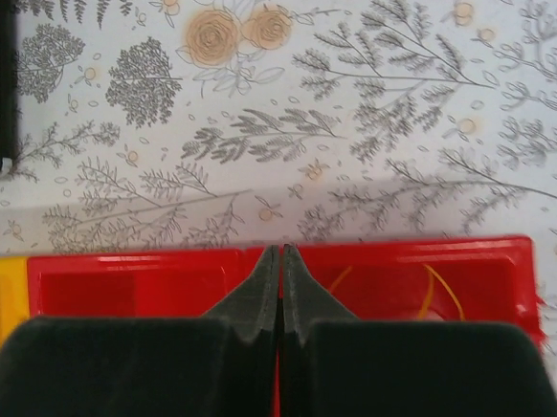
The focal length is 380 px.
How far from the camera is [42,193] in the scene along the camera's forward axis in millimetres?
290

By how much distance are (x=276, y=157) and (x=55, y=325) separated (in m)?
0.219

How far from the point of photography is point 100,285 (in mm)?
240

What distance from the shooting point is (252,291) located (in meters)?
0.096

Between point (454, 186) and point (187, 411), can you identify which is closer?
point (187, 411)

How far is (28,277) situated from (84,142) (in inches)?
4.72

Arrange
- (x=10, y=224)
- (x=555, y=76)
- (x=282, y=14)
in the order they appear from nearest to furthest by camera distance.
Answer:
(x=555, y=76) < (x=282, y=14) < (x=10, y=224)

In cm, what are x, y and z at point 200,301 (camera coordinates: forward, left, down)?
(25.8, 5.3, 6.4)

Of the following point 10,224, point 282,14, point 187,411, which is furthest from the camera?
point 10,224

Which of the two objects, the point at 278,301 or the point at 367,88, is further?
the point at 367,88

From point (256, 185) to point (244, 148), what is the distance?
26mm

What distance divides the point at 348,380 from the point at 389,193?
0.694 feet

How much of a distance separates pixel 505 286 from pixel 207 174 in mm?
187

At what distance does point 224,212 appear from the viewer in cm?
25.6

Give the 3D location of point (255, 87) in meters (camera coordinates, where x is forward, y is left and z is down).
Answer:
(0.250, 0.016, -0.081)

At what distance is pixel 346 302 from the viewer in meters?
0.234

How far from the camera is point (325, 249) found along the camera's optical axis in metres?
0.162

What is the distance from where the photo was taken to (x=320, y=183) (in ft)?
0.790

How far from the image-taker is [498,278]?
150 mm

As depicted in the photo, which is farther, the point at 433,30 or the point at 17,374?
the point at 433,30

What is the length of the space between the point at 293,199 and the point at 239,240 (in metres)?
0.046

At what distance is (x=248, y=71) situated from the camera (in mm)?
251

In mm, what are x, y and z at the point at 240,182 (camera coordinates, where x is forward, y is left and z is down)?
(253, 25, -18)
